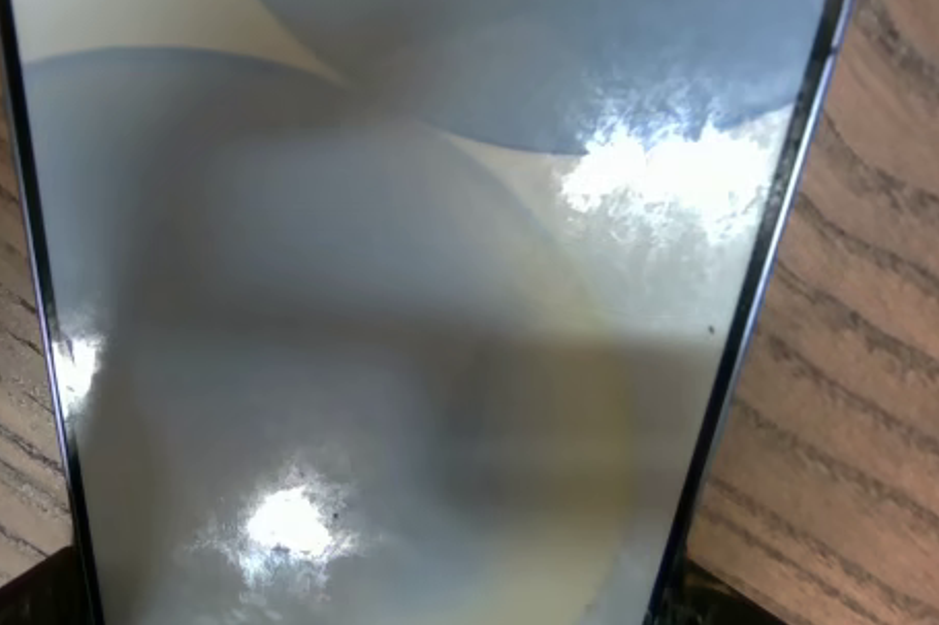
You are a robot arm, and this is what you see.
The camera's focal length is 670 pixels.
Before approaching the phone @ column 407, row 194, the arm must first move 0.3 centimeters right and 5.6 centimeters up.
